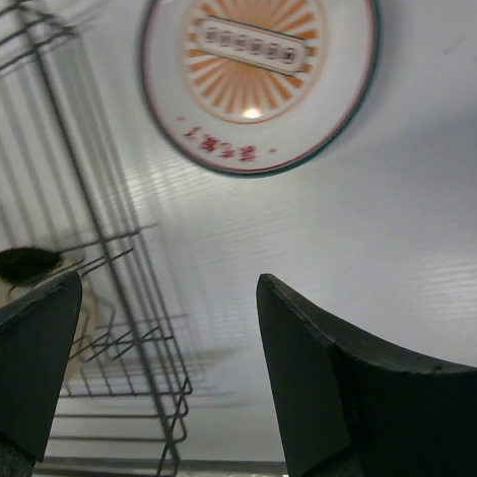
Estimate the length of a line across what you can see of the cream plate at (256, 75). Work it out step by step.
Actual size ≈ 17.5 cm
Opposite edges: (143, 82), (368, 82)
Size in the image = 368 - 143 = 225 px
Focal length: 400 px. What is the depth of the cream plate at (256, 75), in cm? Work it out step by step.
Distance = focal length · actual size / size in the image = 400 · 17.5 / 225 = 31.1 cm
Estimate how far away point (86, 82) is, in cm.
37.2
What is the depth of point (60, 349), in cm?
12.6
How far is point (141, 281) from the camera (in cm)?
40.9
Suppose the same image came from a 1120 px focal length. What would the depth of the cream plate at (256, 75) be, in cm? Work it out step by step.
Distance = focal length · actual size / size in the image = 1120 · 17.5 / 225 = 87.1 cm
